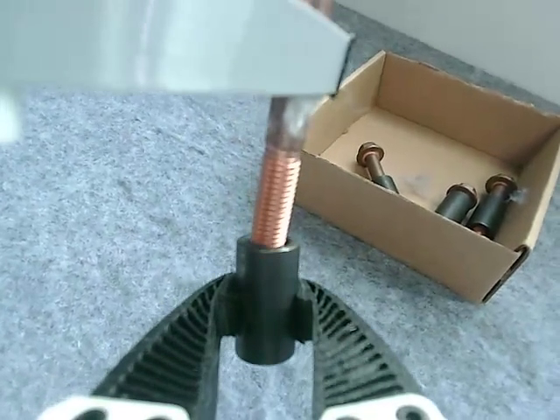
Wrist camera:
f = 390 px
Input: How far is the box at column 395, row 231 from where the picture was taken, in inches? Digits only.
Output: 9.2
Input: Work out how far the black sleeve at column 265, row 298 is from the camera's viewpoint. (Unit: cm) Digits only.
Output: 11.0
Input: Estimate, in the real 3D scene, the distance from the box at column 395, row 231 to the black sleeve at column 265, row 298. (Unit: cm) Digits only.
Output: 14.3
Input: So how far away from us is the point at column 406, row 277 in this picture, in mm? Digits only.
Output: 240
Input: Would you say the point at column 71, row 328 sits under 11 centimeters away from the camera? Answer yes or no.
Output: No.
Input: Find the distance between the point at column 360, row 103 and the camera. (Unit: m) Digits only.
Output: 0.326
